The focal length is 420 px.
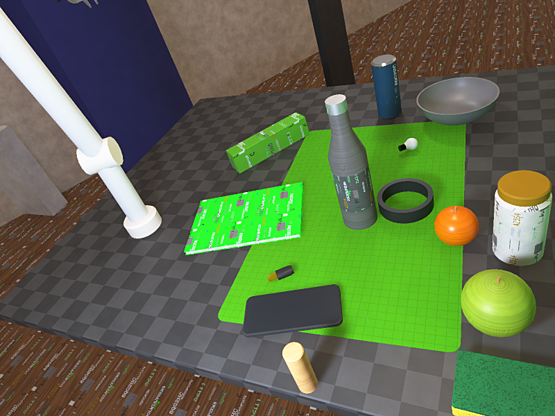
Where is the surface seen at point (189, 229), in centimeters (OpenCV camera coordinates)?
(-18.0, 4.5, 85.6)

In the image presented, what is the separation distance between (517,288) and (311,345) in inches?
10.43

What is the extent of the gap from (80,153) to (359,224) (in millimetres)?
516

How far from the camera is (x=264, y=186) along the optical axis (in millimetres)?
897

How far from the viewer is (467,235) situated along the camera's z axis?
1.969 ft

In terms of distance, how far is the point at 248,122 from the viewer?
115.6 centimetres

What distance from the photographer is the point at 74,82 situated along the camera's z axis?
62.62 inches

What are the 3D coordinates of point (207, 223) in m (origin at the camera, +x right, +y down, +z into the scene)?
(-0.140, 0.031, 0.838)

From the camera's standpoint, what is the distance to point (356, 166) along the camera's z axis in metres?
0.638

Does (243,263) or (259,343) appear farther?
(243,263)

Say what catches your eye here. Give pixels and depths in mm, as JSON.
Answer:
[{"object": "box", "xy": [268, 142], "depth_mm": 964}, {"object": "book", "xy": [247, 219], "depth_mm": 812}, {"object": "bowl", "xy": [458, 100], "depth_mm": 923}]

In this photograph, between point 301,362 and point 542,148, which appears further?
point 542,148

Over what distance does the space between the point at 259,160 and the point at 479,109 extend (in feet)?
1.529

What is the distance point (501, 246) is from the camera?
1.871 feet

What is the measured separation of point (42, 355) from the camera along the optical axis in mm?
1765

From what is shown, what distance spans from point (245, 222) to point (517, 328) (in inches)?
18.97

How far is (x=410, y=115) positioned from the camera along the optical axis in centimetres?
95.1
